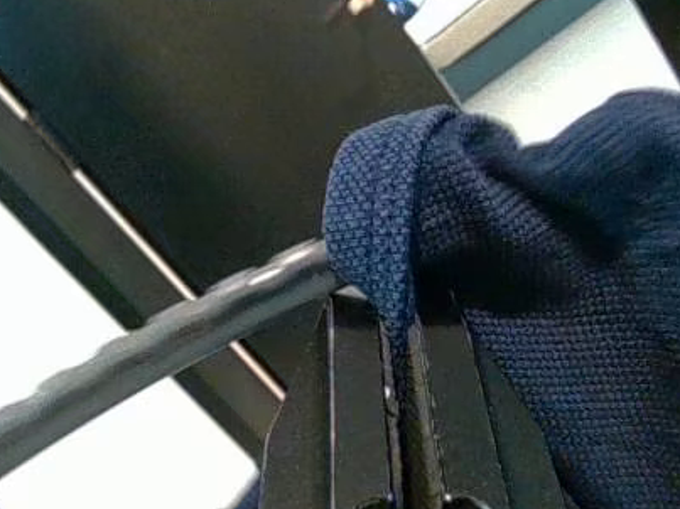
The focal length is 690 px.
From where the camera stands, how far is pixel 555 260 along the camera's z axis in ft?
0.313

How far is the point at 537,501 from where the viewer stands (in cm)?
7.1

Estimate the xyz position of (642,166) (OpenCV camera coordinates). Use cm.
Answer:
(3.8, -1.1, 8.5)

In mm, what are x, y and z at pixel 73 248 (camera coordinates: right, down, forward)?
(-338, -9, 855)

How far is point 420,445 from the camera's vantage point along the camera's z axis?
75 millimetres

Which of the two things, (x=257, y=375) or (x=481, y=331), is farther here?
(x=257, y=375)

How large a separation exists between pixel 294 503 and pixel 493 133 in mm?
58

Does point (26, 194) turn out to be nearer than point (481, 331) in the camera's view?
No

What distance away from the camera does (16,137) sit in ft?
2.879

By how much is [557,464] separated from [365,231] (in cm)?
4.0

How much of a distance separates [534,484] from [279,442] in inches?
1.06

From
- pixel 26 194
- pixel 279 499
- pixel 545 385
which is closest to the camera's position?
pixel 279 499

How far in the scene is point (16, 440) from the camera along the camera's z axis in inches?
3.69

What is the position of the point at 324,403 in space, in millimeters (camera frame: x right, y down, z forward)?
(-2, 17, 79)

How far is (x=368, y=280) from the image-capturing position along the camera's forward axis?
3.49 inches

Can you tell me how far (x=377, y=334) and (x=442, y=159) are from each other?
0.082 feet

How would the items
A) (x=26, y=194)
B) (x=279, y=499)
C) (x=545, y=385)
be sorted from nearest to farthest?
(x=279, y=499)
(x=545, y=385)
(x=26, y=194)

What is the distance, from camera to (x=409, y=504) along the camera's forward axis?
0.245ft

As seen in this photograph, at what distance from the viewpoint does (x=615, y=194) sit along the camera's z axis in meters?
0.090

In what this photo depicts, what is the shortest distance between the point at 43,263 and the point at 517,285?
817 millimetres

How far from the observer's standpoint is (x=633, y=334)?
95 millimetres

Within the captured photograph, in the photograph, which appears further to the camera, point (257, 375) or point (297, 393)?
point (257, 375)

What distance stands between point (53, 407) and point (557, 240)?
2.88 inches
